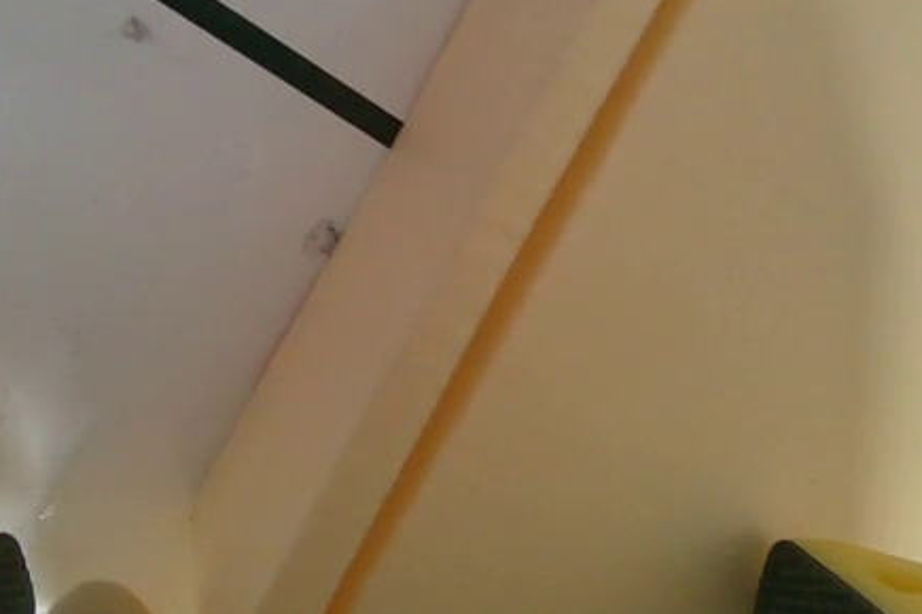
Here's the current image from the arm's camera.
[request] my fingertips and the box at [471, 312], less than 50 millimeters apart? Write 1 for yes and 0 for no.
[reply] 1
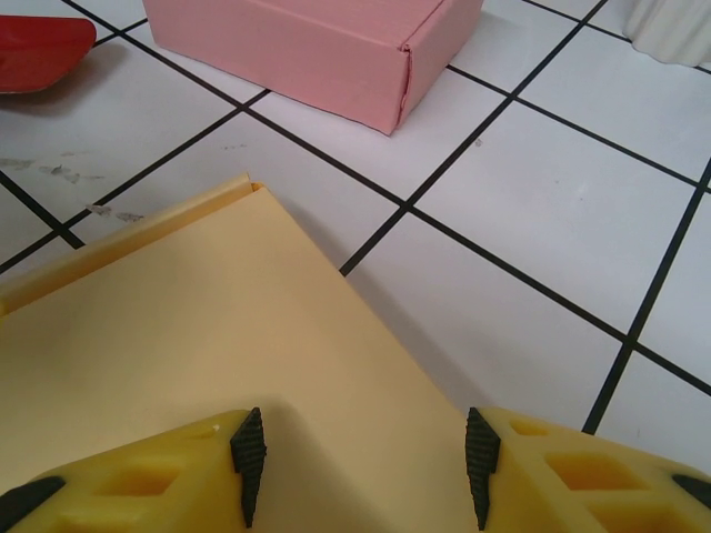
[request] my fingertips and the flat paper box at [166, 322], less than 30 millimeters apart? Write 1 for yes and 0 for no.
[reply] 0
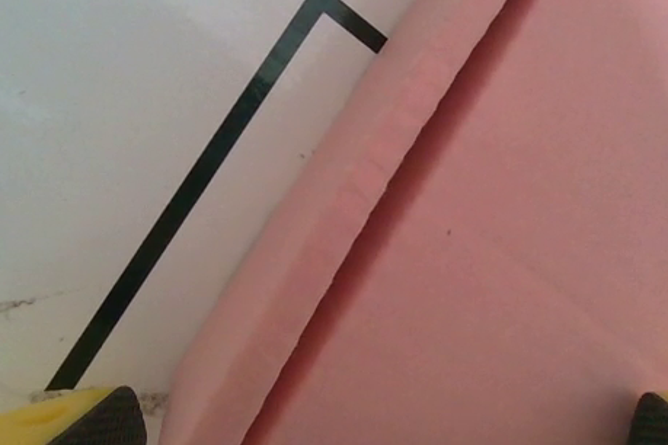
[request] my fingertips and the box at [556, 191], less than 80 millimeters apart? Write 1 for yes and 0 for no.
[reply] 1
